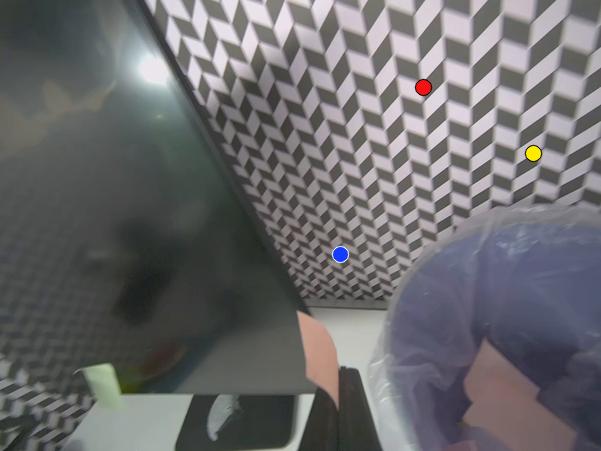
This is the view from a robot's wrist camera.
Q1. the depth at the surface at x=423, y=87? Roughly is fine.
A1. around 28 centimeters

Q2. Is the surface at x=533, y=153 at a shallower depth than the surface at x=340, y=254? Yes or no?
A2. yes

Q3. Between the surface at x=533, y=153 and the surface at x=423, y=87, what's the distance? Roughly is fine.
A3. around 15 centimeters

